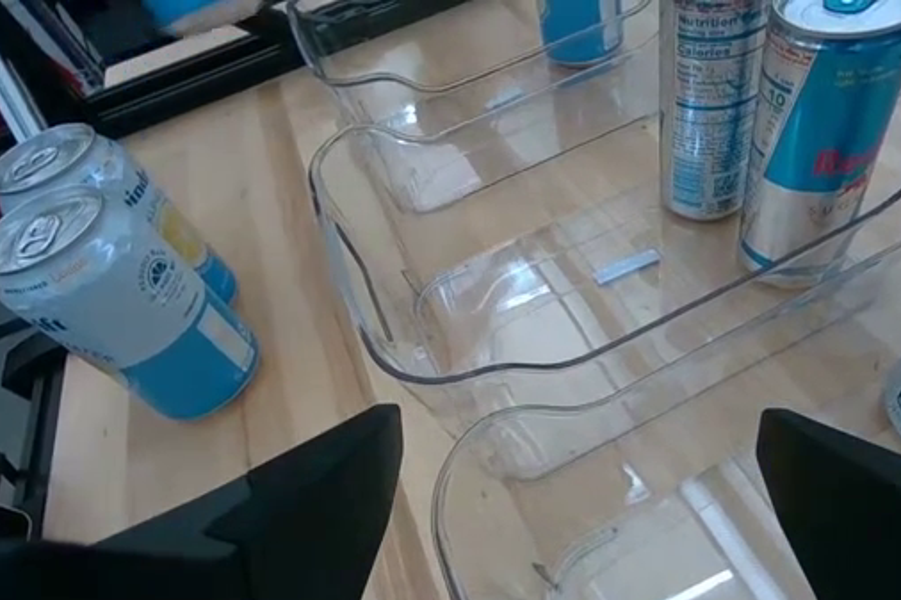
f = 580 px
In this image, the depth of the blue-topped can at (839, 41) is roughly 0.20 m.
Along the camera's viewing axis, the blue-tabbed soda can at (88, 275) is 0.24 m out.
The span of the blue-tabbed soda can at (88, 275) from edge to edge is 0.06 m.
